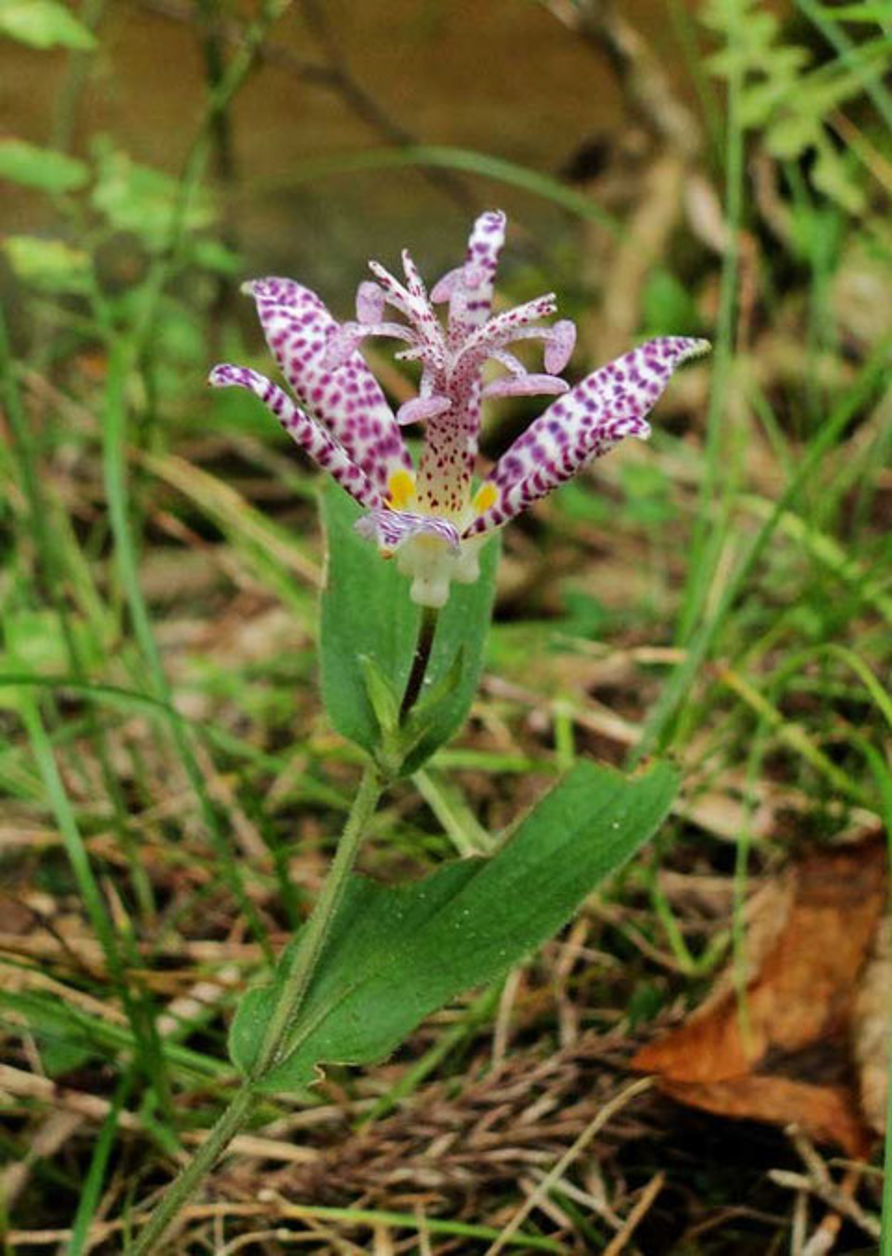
Given the toad lily flower and the dry brown leaf seen at (788, 1009), the farther one from the lens is the dry brown leaf.
The purple spotted petal seen at (582, 426) has a depth from the camera of 0.181 m.
The range from the camera to the white flower part is 0.183 m.
The camera sees the green leaf seen at (454, 926) at a depth of 0.190 m.
The image puts the hairy stem seen at (294, 976) at a depth of 0.184 m.
The camera sees the spot at pixel (770, 937) at a depth of 0.231 m.
Comparing the spot at pixel (47, 863) and the spot at pixel (729, 1063), the more distant object is the spot at pixel (47, 863).
In this image, the depth of the spot at pixel (552, 876) is roughly 0.191 m.
